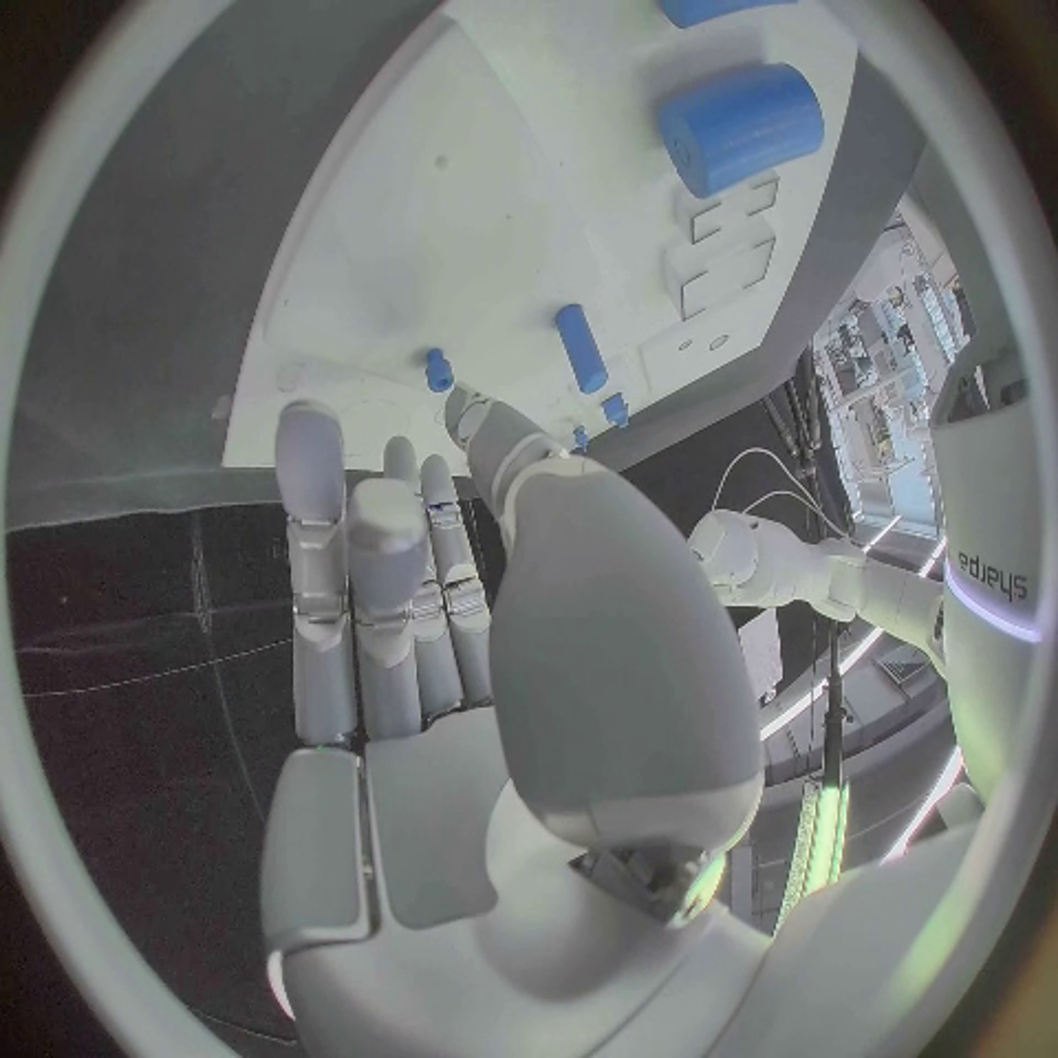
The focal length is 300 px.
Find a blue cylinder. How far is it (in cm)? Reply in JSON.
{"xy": [571, 320], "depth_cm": 13.9}
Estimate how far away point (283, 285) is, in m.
0.077
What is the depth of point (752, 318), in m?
0.210
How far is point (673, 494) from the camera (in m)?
0.740
